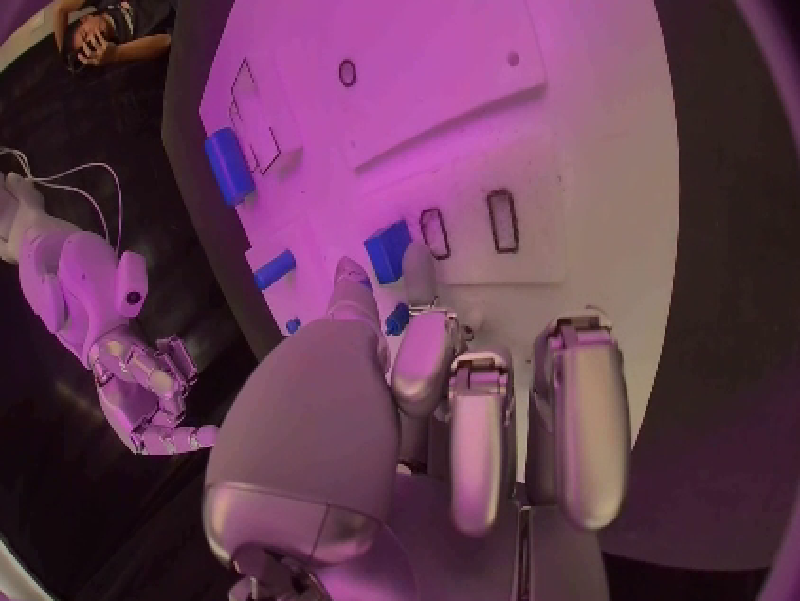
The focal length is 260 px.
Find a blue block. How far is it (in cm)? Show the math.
Location: (387, 247)
Edges: (372, 261), (406, 247)
Size in pixels = sqrt((406 - 372)**2 + (261 - 247)**2) = 37 px
Physical size ~ 1.8 cm
Distance = focal length * physical size / size in pixels = 260 * 1.8 / 37 = 12.6 cm
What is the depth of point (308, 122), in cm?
14.6
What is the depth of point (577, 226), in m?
0.088
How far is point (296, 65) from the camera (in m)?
0.125
